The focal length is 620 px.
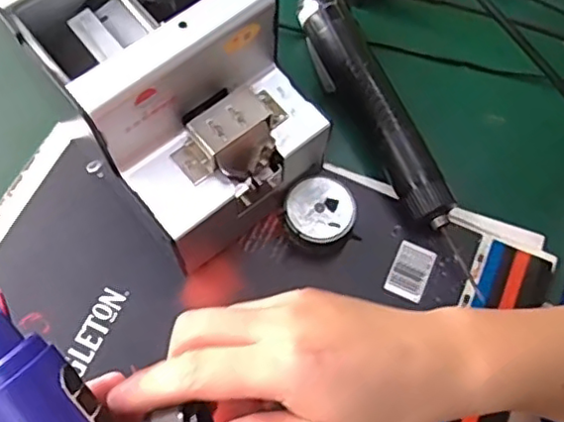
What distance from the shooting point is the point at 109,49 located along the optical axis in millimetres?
343

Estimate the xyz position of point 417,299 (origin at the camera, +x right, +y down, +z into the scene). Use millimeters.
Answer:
(93, 61, 423)

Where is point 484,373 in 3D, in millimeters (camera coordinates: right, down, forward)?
(96, 77, 293)

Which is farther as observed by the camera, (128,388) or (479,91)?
(479,91)

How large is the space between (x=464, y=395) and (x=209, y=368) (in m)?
0.12

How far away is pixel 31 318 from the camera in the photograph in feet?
1.35

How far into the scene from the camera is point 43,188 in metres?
0.45

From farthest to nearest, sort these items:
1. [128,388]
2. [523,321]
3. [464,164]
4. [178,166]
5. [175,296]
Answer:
[464,164]
[175,296]
[178,166]
[523,321]
[128,388]

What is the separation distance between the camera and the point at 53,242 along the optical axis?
1.437 feet

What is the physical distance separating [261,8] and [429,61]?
0.21 metres

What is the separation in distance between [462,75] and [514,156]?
77 mm

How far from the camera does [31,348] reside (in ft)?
0.90

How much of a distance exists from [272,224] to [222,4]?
0.541ft

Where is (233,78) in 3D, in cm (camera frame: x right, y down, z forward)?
(-3.0, -8.2, 38.3)

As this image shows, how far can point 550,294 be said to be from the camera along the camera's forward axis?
1.402 ft

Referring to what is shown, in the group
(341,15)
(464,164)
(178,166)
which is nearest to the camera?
(178,166)

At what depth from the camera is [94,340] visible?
409 mm

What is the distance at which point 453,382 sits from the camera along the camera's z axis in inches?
11.34

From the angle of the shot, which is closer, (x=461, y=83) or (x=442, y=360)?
(x=442, y=360)

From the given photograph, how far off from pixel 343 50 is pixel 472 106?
121mm

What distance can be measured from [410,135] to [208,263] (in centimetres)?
17.0

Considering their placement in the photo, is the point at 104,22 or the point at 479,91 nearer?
the point at 104,22

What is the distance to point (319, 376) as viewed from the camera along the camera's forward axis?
26.5 cm
